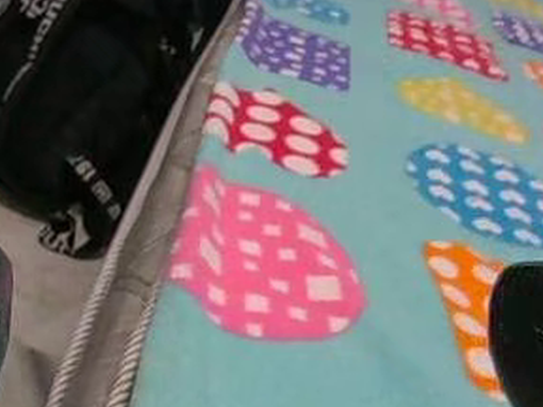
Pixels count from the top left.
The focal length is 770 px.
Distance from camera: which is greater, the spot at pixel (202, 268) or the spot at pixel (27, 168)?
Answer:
The spot at pixel (27, 168).
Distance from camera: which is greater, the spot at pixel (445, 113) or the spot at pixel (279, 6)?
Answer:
The spot at pixel (279, 6).
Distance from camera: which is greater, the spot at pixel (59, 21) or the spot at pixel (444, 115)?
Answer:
The spot at pixel (59, 21).
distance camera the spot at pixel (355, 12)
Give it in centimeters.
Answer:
~87.3 centimetres.
